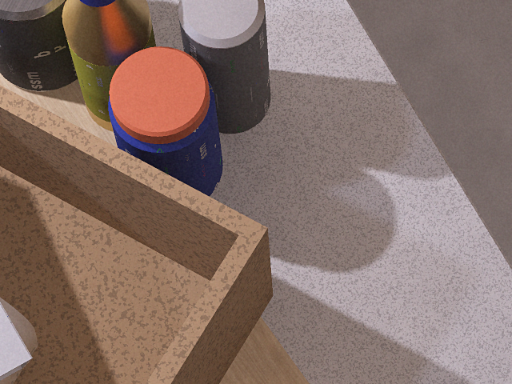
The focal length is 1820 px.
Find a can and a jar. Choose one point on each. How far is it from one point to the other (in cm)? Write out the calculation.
Can: at (230, 57), depth ≈ 111.0 cm
Jar: at (168, 116), depth ≈ 108.9 cm
Gap in the image plane ≈ 5.2 cm
Depth gap = 111.0 - 108.9 = 2.1 cm
Straight-line distance = sqrt(gap in the image plane^2 + depth gap^2) = sqrt(5.2^2 + 2.1^2) = 5.6 cm
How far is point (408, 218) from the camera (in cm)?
119.1
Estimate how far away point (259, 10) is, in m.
1.103
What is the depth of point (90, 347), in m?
1.160
